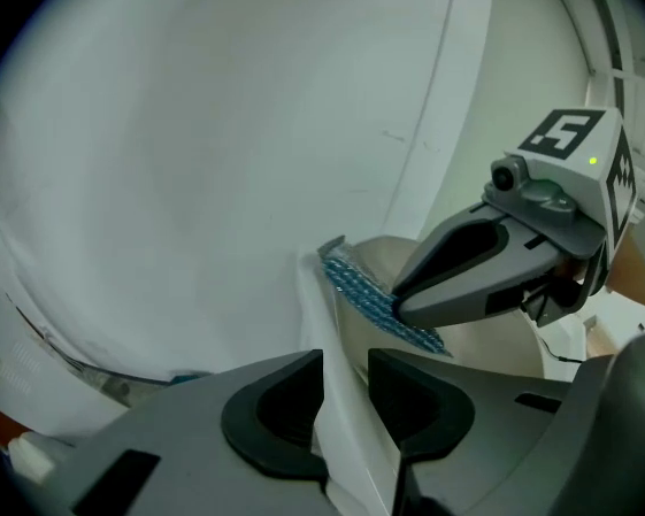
**Question:** Work out how far the point at x=423, y=271 is from the point at x=232, y=153. Give it in centimetres. Answer in a sentence.
**Answer:** The distance separating the point at x=423, y=271 and the point at x=232, y=153 is roughly 26.2 centimeters.

**Question:** Along the optical axis, what's the offset from the point at x=417, y=289 to the point at x=412, y=130? Give it in centimetres. Answer in a sentence.
**Answer:** Relative to the camera, the point at x=412, y=130 is deeper than the point at x=417, y=289 by 11.6 centimeters.

**Question:** Not the pixel distance, the real one: how far is the point at x=417, y=289 from the point at x=412, y=130? Give it in centimetres. Answer in a sentence.
**Answer:** A straight line from the point at x=417, y=289 to the point at x=412, y=130 would be 26.1 centimeters long.

**Question:** Is the point at x=232, y=153 at less than 10 centimeters from the camera? (Y/N)
**Answer:** N.

**Question:** Next: the point at x=231, y=338 or the point at x=335, y=232, which is closer to the camera? Answer in a sentence.
**Answer:** Comparing the point at x=231, y=338 and the point at x=335, y=232, the smaller distance from the camera belongs to the point at x=335, y=232.

**Question:** Which is further into the scene, the point at x=297, y=164 or the point at x=423, y=271? Answer in a sentence.
**Answer:** Between the point at x=423, y=271 and the point at x=297, y=164, the one that lies farther from the camera is the point at x=297, y=164.

**Question:** The point at x=231, y=338 is how far from the point at x=335, y=232? Give it in centimetres. Answer in a sentence.
**Answer:** The point at x=335, y=232 and the point at x=231, y=338 are 38.5 centimeters apart.

